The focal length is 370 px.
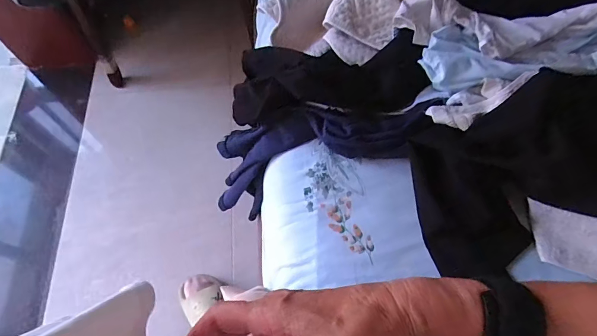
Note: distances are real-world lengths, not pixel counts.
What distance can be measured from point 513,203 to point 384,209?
0.175 m

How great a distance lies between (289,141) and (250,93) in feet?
0.323

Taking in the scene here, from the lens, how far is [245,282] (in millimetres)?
933

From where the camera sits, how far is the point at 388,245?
1.673 feet

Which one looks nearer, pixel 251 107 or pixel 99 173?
pixel 251 107

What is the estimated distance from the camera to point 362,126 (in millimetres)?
557

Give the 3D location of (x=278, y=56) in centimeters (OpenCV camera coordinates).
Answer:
(-3.4, -18.3, 60.5)

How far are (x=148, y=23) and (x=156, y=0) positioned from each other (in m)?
0.090

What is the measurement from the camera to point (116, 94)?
4.046 feet

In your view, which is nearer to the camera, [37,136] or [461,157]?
[461,157]

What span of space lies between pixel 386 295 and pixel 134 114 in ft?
3.851

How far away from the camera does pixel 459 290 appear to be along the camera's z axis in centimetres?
23.5

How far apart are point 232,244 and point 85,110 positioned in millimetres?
720

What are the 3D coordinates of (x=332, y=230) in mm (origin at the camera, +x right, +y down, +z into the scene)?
(49, 89, 528)

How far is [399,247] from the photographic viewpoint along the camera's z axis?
0.508 metres

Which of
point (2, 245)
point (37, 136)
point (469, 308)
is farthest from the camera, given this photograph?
point (37, 136)

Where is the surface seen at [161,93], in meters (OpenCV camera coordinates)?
(-0.463, -0.252, 1.248)

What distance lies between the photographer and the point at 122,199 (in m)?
1.076

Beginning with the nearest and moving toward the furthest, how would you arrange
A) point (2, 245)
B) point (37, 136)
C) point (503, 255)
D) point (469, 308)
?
point (469, 308) → point (503, 255) → point (2, 245) → point (37, 136)

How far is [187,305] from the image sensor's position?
858mm

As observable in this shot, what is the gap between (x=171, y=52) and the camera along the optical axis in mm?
1299

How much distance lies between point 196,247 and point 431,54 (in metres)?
0.776

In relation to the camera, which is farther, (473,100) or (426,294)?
(473,100)
